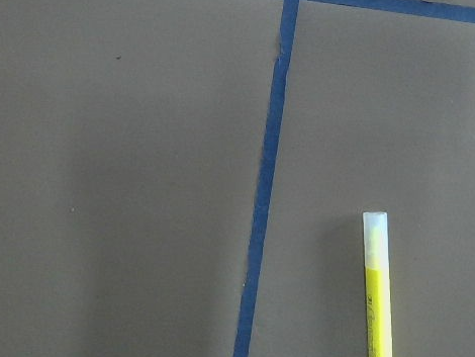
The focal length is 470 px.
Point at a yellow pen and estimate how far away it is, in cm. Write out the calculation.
Pixel: (376, 228)
Endpoints: (366, 306), (390, 306)
Apparent span = 390 - 366 = 24 px
Physical span ≈ 1.6 cm
Depth = focal length · physical span / apparent span = 470 · 1.6 / 24 = 31.3 cm
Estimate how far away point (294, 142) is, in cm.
31.5
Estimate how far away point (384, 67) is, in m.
0.313
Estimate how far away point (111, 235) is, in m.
0.317
